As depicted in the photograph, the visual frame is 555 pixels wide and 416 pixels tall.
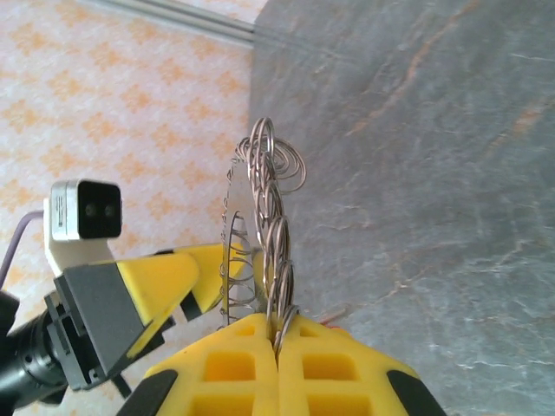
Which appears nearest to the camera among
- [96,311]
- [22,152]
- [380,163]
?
[96,311]

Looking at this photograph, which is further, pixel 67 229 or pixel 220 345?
pixel 67 229

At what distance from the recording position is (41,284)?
60.8 cm

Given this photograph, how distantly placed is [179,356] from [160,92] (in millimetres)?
724

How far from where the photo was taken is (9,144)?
1.957ft

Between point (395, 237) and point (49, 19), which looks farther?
point (49, 19)

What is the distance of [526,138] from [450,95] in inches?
2.70

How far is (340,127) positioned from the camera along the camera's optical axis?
380 mm

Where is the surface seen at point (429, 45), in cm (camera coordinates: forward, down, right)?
(26.9, -12.8, 11.9)

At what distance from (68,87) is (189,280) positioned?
2.066ft

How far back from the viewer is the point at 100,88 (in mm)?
656

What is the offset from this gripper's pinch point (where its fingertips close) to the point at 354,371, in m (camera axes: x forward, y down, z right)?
(-0.026, -0.002, 0.014)

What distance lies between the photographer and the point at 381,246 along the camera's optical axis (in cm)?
30.5

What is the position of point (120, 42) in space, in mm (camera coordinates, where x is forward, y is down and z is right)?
(672, -325, -320)

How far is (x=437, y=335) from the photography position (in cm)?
24.4

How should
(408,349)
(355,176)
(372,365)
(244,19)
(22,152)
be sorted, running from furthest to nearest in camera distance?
(244,19), (22,152), (355,176), (408,349), (372,365)

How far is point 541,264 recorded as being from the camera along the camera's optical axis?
185 mm

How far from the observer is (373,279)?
0.31 metres

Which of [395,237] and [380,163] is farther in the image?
[380,163]

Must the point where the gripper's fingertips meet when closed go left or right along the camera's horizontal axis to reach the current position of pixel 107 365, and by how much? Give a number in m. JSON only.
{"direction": "left", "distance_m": 0.088}

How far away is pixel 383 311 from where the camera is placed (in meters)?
0.30

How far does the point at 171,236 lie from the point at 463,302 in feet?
1.96

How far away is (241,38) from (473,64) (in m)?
0.64

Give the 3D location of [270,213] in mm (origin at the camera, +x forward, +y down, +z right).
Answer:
(90, 2, -3)

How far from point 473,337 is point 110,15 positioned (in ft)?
2.60

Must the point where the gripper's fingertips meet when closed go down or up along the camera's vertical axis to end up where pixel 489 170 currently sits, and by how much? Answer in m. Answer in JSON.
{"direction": "up", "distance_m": 0.058}

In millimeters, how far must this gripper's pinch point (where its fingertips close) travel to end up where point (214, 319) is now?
695
